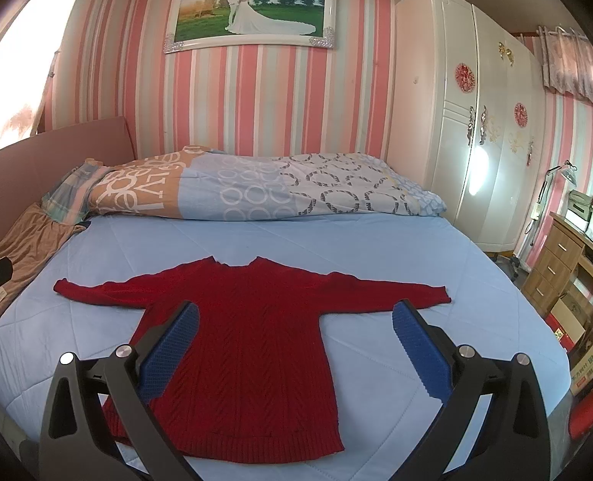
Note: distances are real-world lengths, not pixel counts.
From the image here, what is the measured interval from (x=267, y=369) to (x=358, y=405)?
177mm

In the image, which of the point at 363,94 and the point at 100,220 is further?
the point at 363,94

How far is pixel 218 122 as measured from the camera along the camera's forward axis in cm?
159.0

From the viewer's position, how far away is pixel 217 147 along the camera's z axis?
1.690 metres

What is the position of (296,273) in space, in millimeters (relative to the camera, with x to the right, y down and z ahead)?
(1, 92, 649)

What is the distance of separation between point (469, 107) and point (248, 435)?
185.7 centimetres

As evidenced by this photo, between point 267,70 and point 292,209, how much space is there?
1255 millimetres

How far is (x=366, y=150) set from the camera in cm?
178.6

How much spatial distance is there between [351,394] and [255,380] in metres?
0.173

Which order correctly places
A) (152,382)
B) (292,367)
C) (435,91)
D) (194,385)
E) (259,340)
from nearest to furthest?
(152,382), (194,385), (292,367), (259,340), (435,91)

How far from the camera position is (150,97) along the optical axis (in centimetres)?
139.0

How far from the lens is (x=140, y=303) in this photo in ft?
1.558

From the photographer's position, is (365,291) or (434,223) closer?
(365,291)

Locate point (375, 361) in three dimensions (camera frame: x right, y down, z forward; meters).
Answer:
(0.159, 0.245, 0.410)

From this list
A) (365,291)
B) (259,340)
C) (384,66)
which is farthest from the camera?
(384,66)

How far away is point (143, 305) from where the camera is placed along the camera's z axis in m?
0.475

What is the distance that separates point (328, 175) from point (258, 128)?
880 millimetres

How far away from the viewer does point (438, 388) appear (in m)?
0.063

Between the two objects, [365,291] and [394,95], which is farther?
[394,95]

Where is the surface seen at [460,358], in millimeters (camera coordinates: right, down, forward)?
(60, 43, 62)

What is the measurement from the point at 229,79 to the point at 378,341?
1857 mm

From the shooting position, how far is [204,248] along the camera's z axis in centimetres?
74.8

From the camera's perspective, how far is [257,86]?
147.8 centimetres
